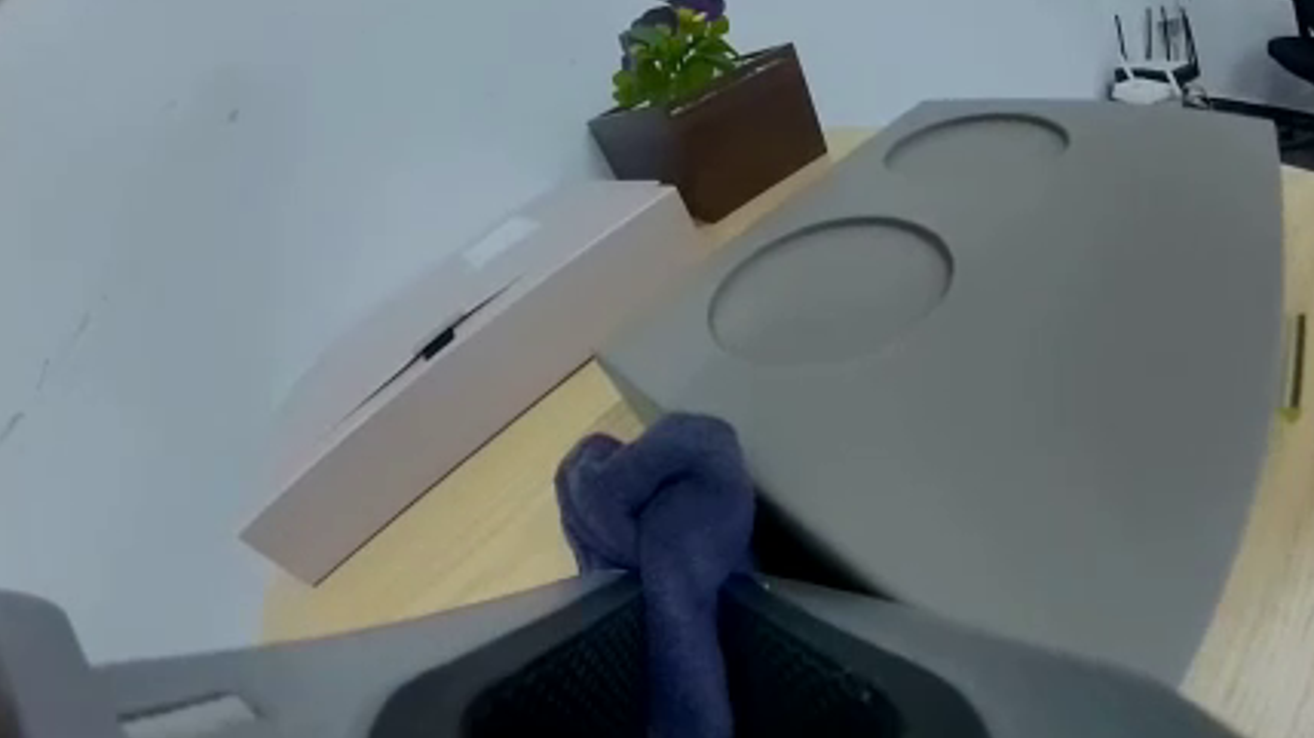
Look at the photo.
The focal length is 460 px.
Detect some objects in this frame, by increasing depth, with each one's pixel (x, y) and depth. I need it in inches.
1. gray plastic board: [1012, 369]; 3.6 in
2. white cardboard box: [396, 402]; 8.4 in
3. brown planter box: [761, 124]; 13.1 in

